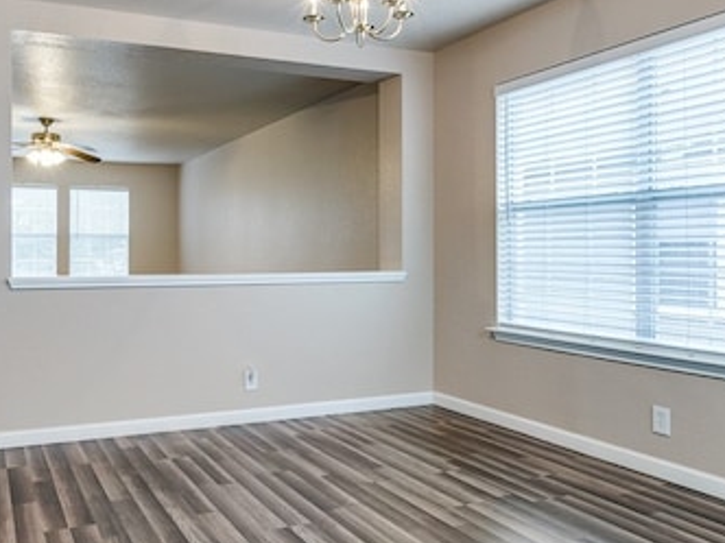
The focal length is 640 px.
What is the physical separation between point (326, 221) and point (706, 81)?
3495 millimetres

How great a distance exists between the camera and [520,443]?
3.88 meters

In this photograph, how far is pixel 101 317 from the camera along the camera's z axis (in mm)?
3570

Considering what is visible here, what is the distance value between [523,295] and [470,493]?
4.80 feet

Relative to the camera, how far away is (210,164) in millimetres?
8706

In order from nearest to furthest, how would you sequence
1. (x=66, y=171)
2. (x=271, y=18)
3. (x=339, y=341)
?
(x=271, y=18)
(x=339, y=341)
(x=66, y=171)

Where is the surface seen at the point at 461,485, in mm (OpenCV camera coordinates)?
(431, 987, 3154)

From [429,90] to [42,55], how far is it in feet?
9.01

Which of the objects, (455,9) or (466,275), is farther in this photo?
(466,275)

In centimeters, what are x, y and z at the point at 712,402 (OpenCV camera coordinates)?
(151, 57, 318)

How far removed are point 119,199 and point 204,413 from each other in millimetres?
6702

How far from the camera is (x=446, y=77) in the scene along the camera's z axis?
4556 millimetres

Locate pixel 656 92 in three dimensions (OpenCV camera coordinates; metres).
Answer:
(1.39, -0.88, 3.35)

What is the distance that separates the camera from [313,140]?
6.26 m

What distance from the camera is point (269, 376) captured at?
13.7ft

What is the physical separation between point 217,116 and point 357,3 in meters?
4.30

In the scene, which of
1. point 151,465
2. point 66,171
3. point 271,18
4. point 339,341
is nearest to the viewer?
point 151,465

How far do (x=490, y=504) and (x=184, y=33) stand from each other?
3.04 m

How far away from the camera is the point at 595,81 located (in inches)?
143

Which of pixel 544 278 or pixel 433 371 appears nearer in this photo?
pixel 544 278

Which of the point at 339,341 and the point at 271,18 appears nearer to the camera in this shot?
the point at 271,18

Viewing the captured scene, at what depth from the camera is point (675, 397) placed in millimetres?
3322

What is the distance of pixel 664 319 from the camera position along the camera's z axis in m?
3.40
